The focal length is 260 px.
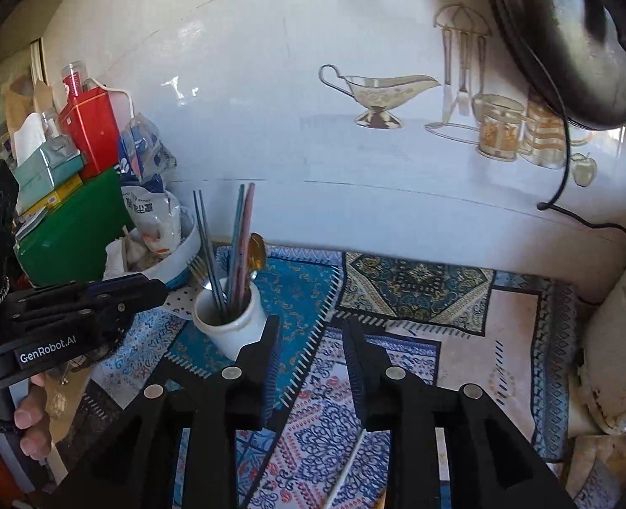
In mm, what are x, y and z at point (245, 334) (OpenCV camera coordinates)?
(-82, 97, 297)

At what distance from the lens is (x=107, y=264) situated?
1.197 ft

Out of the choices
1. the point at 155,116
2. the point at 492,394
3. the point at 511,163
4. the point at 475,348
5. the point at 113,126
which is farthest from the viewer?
the point at 113,126

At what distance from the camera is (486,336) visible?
0.315m

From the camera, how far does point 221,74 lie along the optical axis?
0.274m

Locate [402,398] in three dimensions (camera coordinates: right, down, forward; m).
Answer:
(0.026, 0.042, 0.064)

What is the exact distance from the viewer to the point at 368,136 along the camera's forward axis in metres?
0.281

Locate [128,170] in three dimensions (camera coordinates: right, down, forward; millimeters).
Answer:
(-266, -124, 291)

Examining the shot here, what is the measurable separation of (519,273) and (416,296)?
0.178m

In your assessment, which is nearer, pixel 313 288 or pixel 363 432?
pixel 363 432

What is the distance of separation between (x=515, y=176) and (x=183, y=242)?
1.645ft

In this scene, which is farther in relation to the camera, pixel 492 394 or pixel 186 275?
pixel 186 275

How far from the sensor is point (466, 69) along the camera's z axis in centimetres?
18.1

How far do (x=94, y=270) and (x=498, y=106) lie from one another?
70.4 centimetres

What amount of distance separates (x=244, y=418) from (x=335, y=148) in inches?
12.09

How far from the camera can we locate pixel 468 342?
1.021ft

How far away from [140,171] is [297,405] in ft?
1.216

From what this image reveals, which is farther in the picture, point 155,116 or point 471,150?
point 155,116

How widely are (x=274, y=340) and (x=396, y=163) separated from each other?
0.267 meters

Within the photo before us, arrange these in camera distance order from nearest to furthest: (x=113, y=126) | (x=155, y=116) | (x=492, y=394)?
(x=492, y=394) → (x=155, y=116) → (x=113, y=126)

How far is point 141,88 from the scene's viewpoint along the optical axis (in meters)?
0.313

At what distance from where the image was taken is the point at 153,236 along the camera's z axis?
370 mm

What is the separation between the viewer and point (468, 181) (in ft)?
0.871
